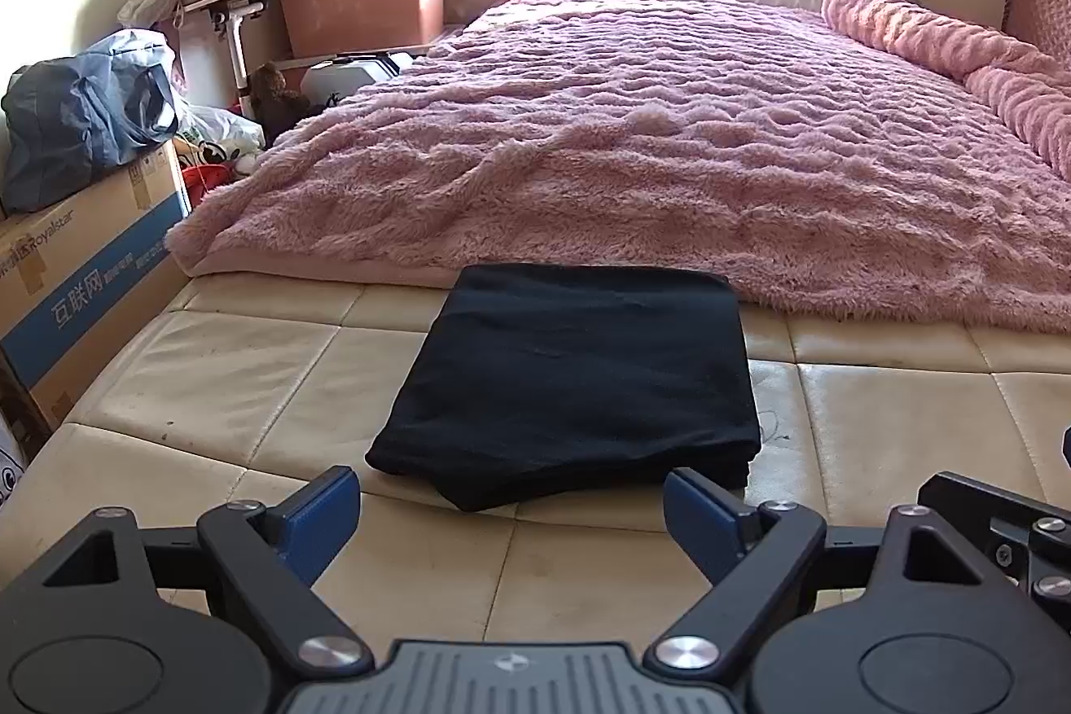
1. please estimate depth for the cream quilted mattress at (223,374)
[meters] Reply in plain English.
In camera coordinates, the cream quilted mattress at (223,374) has a depth of 0.478 m.
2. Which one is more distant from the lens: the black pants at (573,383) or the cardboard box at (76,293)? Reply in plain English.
For the black pants at (573,383) versus the cardboard box at (76,293), the deeper object is the cardboard box.
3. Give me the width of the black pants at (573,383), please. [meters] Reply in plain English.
For the black pants at (573,383), the width is 0.248 m.
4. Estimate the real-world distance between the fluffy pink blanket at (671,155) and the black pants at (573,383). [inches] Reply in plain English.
The distance from the fluffy pink blanket at (671,155) to the black pants at (573,383) is 14.2 in.
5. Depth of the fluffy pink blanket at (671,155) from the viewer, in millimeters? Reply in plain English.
The range from the camera to the fluffy pink blanket at (671,155) is 642 mm.
